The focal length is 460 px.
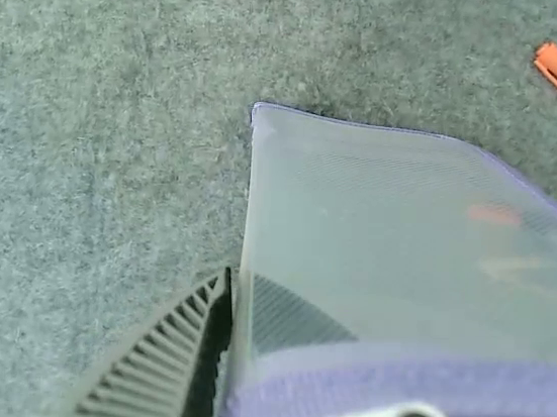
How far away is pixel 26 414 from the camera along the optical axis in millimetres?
252

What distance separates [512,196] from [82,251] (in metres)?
0.25

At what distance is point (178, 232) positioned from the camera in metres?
0.26

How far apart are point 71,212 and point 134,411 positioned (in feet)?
0.66

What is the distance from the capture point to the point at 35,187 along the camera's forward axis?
0.25 m

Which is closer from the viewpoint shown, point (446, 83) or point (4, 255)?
point (4, 255)

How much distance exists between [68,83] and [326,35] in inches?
5.93

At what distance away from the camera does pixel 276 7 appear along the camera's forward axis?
10.57 inches

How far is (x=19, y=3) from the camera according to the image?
0.26m

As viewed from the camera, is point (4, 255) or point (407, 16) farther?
point (407, 16)

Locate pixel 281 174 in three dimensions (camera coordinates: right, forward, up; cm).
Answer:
(0.2, 24.5, 1.8)

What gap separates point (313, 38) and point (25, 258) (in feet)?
0.68

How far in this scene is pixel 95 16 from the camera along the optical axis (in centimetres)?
25.9

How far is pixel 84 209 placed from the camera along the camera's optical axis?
256 mm

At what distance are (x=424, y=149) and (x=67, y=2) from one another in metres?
0.22

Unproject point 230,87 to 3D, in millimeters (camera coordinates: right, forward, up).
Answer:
(-28, 265, 70)

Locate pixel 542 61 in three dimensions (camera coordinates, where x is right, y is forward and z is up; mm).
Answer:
(159, 279, 89)

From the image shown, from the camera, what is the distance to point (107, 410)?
0.08m

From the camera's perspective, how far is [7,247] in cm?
25.2

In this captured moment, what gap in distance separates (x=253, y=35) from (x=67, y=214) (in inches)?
5.82
